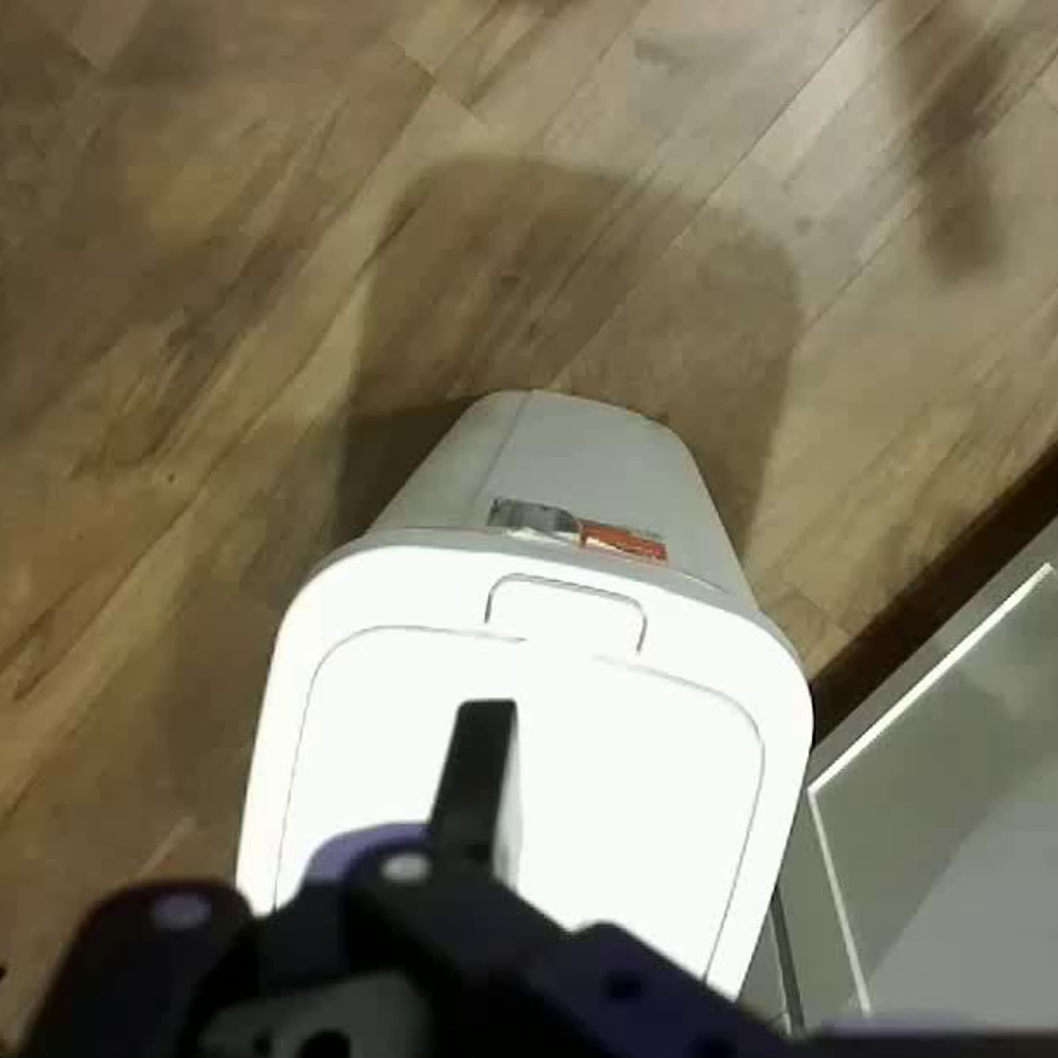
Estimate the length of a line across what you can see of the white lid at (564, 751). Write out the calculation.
Actual size: about 30.6 cm
Endpoints: (266, 701), (795, 791)
Size in the image = sqrt((795 - 266)^2 + (791 - 701)^2) = 537 px
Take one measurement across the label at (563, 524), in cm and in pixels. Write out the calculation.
Actual size: about 11.1 cm
Endpoints: (490, 509), (665, 547)
Size in the image = sqrt((665 - 490)^2 + (547 - 509)^2) = 179 px
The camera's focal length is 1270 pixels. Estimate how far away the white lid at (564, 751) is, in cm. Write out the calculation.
Distance = focal length * actual size / size in the image = 1270 * 30.6 / 537 = 72.4 cm
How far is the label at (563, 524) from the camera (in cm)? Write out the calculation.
Distance = focal length * actual size / size in the image = 1270 * 11.1 / 179 = 78.8 cm
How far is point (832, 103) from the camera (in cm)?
114.6
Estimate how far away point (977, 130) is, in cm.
115.5
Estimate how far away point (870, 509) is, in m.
1.283
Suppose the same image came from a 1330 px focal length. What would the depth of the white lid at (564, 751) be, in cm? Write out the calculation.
Distance = focal length * actual size / size in the image = 1330 * 30.6 / 537 = 75.8 cm
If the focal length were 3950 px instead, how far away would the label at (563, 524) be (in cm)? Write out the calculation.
Distance = focal length * actual size / size in the image = 3950 * 11.1 / 179 = 244.9 cm
